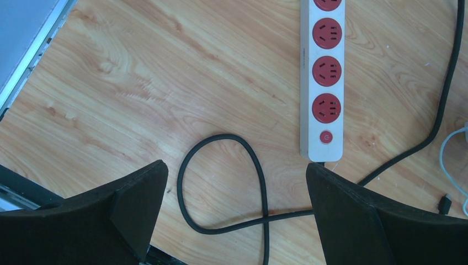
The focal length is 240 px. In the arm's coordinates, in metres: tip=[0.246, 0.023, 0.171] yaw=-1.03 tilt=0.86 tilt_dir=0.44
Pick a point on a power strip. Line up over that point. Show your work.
Power strip: pixel (322, 12)
Spot straight below the gripper: (224, 146)
Error right in the picture ≈ 0.111 m
Error up in the picture ≈ 0.164 m
Picture right, in the arm's axes = (cos(yaw), sin(yaw)) = (cos(-1.03), sin(-1.03)) = (0.515, -0.857)
Picture up, in the arm's axes = (-sin(yaw), cos(yaw)) = (0.857, 0.515)
Move = error right · picture right + error up · picture up = 0.111 · (0.515, -0.857) + 0.164 · (0.857, 0.515) = (0.198, -0.011) m
Goal = tip + move = (0.246, 0.023) + (0.198, -0.011) = (0.444, 0.012) m
Distance to move = √(0.198² + (-0.011)²) = 0.198 m
Lined up before the move (within 0.02 m)? 0.198 ≥ 0.02, so no
